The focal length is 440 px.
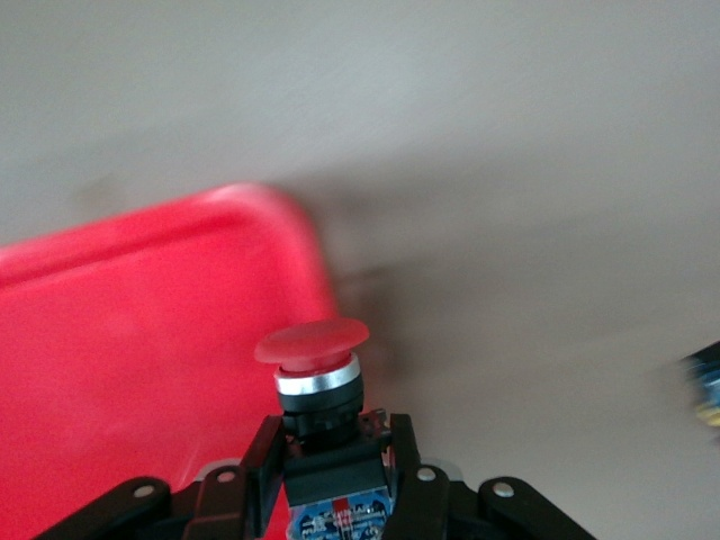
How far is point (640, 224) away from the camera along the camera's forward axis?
0.272 m

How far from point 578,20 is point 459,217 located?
0.122 meters

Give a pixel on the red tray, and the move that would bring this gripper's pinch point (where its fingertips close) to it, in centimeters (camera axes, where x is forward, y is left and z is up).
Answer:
[135,359], offset (12.5, 14.2, 0.6)

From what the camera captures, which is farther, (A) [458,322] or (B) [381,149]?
(A) [458,322]

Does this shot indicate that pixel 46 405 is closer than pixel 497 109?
No

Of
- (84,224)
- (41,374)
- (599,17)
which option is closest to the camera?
(599,17)

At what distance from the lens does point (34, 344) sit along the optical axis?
282 millimetres

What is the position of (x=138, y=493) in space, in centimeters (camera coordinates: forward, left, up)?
(10.6, 5.5, -5.3)

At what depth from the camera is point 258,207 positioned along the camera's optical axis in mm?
255

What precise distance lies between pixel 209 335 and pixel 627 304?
27.7cm

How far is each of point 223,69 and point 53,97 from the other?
0.095 meters

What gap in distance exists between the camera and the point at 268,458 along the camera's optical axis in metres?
0.131

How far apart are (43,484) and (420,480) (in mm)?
336

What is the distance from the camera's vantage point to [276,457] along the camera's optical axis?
142 mm

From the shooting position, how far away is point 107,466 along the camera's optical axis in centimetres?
31.5

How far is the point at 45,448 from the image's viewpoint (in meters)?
0.308

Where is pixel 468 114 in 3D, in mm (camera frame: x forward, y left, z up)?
(247, -60, 91)

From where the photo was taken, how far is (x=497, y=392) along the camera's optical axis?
30.7 cm
